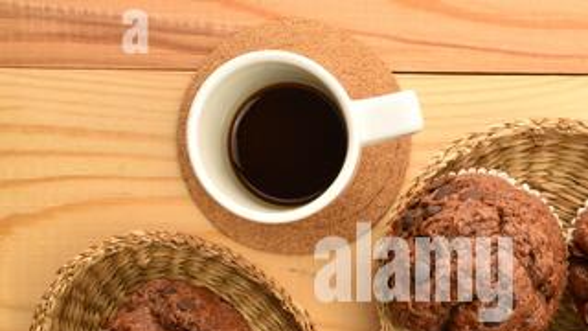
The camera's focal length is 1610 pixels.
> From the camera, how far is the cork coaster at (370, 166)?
706 mm
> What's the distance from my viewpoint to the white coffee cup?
658 mm
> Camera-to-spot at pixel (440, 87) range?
721 mm
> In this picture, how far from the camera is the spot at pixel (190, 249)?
692 mm
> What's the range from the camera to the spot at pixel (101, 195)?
722 mm
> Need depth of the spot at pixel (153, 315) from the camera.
670 mm
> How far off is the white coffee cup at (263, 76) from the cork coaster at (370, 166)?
72 mm
